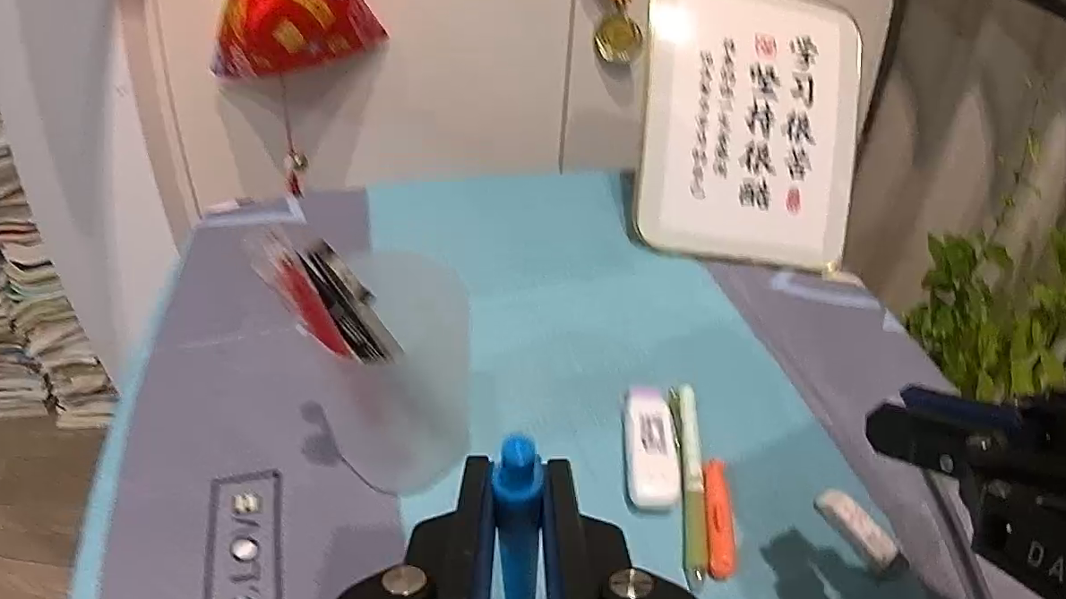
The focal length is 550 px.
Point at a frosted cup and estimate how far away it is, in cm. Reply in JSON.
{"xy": [395, 416], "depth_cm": 22.1}
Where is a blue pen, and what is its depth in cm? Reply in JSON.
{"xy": [520, 469], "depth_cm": 10.9}
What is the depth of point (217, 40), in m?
0.513
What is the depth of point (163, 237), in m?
0.608
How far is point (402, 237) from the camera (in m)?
0.428
